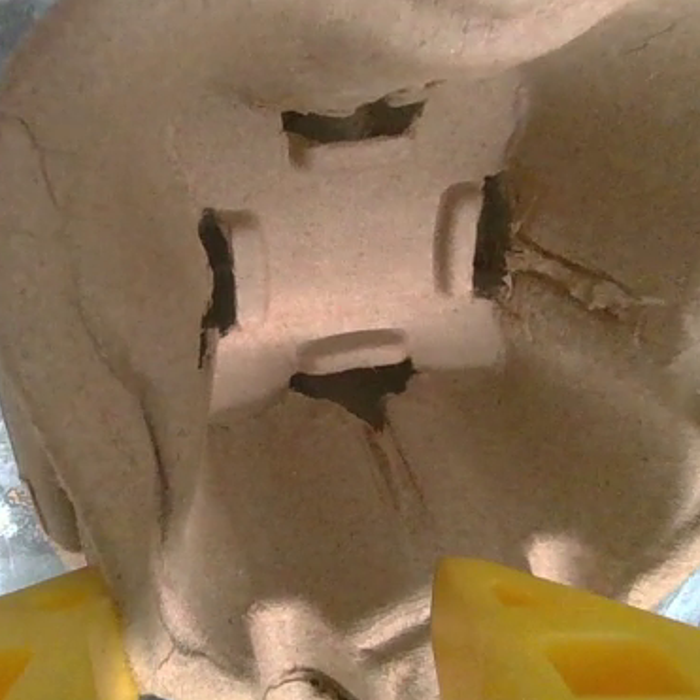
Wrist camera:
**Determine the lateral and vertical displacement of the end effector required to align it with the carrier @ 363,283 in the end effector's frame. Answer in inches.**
Right: 0.6 in; up: 0.7 in

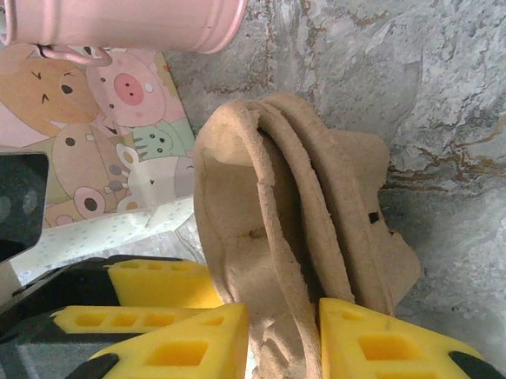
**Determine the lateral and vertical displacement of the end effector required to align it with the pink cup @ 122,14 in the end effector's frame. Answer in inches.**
Left: 3.1 in; up: 3.1 in

